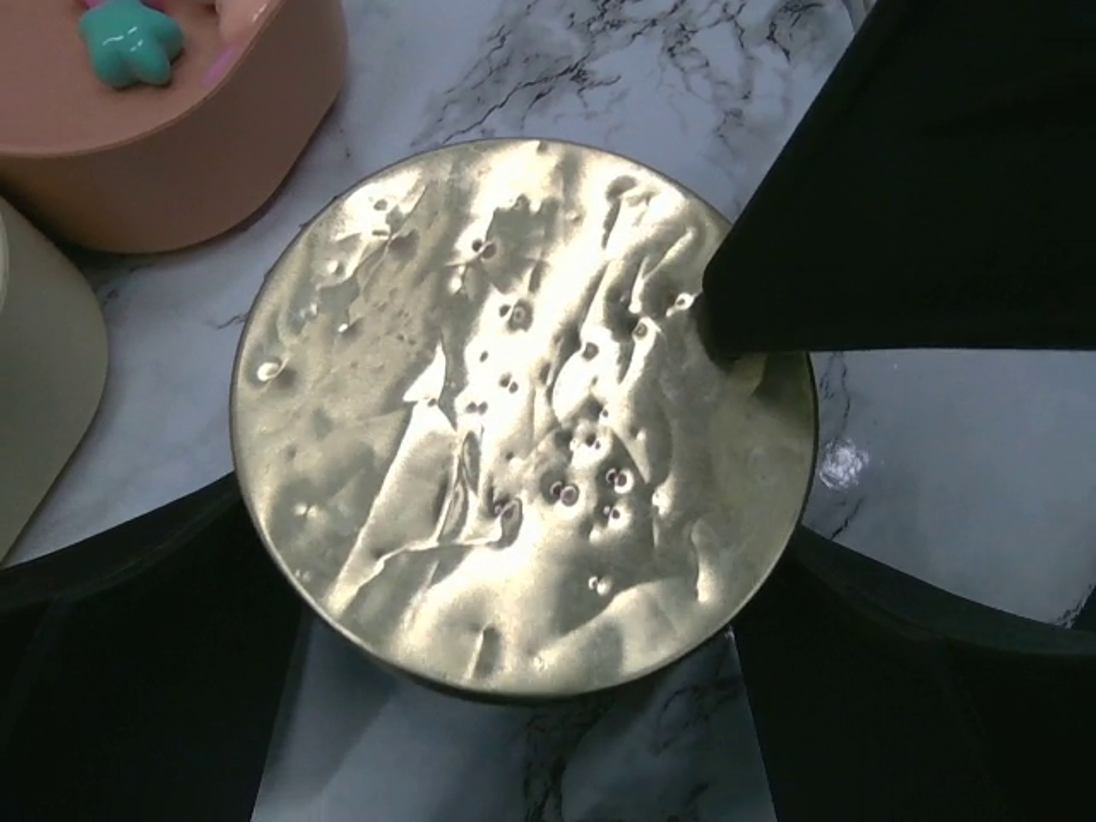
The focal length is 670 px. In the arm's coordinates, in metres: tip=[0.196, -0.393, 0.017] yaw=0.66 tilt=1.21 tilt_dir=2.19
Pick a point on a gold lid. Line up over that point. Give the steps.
Gold lid: at (504, 470)
Spot straight below the gripper: (523, 504)
Offset right in the picture ≈ -0.006 m
Offset up in the picture ≈ -0.007 m, ignoring height (the point only appears above the landing spot because of the viewpoint)
Picture right, in the arm's axes = (cos(yaw), sin(yaw)) = (cos(0.66), sin(0.66)) = (0.790, 0.613)
Picture up, in the arm's axes = (-sin(yaw), cos(yaw)) = (-0.613, 0.790)
Move = offset right · picture right + offset up · picture up = -0.006 · (0.790, 0.613) + (-0.007) · (-0.613, 0.790) = (0.000, -0.009) m
New position = tip + move = (0.196, -0.393) + (0.000, -0.009) = (0.196, -0.402) m
Distance to move = √(0.000² + (-0.009)²) = 0.009 m
Already lined up (within 0.02 m)? 0.009 < 0.02, so yes
